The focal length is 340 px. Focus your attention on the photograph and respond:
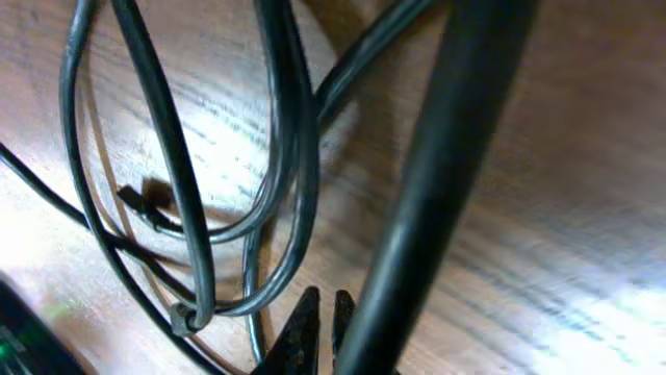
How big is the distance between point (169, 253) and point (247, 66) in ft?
0.36

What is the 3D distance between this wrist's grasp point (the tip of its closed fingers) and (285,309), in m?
0.04

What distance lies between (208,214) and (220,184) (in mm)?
18

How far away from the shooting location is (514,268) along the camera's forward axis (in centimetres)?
8.1

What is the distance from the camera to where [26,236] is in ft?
0.95

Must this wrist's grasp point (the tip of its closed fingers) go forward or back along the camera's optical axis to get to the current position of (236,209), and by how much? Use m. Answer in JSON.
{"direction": "forward", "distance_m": 0.033}

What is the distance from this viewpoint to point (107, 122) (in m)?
0.16

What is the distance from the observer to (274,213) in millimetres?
117

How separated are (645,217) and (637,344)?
0.03 m

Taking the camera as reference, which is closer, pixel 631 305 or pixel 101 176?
pixel 631 305

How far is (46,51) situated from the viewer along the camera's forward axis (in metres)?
0.17

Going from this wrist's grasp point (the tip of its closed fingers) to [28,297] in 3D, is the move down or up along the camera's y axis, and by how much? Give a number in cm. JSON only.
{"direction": "down", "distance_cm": 8.4}

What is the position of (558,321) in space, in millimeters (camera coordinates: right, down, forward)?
(54, 32, 79)

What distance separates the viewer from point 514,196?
0.248ft

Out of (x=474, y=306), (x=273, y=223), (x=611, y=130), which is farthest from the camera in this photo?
(x=273, y=223)

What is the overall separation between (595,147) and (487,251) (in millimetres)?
32

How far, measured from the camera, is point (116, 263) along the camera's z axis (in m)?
0.19

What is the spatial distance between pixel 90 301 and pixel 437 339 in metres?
0.27

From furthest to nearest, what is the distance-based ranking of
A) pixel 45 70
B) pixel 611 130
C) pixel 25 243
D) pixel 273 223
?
pixel 25 243, pixel 45 70, pixel 273 223, pixel 611 130

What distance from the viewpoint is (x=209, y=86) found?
11.4 centimetres

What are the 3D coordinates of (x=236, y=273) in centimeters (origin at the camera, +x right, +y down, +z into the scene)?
(-3.9, 3.7, 14.2)

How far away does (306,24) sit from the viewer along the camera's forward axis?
88 millimetres

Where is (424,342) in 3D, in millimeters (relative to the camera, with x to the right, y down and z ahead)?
(29, 48, 103)

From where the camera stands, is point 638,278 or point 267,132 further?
point 267,132

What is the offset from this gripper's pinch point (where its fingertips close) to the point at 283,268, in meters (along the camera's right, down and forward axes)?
(-0.015, -0.009, 0.013)

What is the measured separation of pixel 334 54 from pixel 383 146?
0.03m

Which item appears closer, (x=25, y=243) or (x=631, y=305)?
(x=631, y=305)
